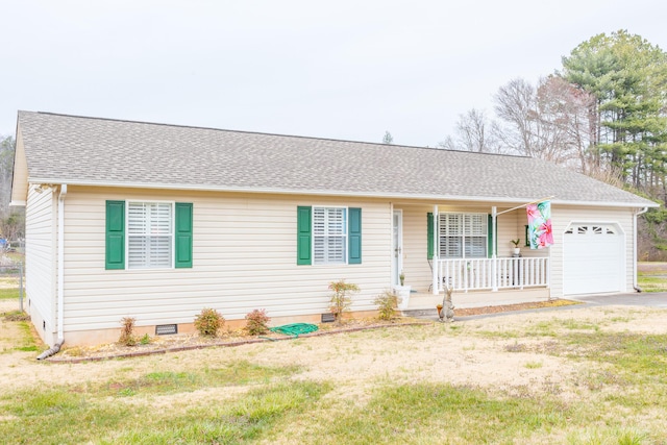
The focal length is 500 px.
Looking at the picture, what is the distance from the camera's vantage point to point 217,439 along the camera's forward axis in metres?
4.21

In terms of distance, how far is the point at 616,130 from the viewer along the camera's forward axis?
3197cm

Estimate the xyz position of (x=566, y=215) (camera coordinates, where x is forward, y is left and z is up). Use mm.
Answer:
(13609, -6344, 199)

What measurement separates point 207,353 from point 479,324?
5412 mm

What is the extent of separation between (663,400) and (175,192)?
25.6ft

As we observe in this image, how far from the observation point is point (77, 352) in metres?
7.85

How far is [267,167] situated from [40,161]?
14.1 ft

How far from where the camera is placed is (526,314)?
1130 centimetres

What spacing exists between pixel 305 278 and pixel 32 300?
6530 mm

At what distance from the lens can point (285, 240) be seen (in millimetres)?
10148

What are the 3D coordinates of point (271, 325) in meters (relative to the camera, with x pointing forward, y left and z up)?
(9.91, 1.23, -2.05)

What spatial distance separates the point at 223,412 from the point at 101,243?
16.3ft

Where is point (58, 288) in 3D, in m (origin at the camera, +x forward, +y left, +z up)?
(8.19, 4.50, -1.08)

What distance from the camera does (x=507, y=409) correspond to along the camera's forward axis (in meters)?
4.78

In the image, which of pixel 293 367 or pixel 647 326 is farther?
pixel 647 326

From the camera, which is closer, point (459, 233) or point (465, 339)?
point (465, 339)

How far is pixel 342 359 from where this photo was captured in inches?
290

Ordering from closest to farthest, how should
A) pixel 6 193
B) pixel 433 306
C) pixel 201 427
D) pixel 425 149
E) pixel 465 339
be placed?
pixel 201 427 < pixel 465 339 < pixel 433 306 < pixel 425 149 < pixel 6 193

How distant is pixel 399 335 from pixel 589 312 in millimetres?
4954

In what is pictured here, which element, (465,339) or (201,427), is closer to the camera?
(201,427)

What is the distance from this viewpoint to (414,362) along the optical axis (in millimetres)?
6980

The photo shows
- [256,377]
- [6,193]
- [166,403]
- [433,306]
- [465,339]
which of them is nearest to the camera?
[166,403]

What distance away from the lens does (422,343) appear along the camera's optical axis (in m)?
8.38
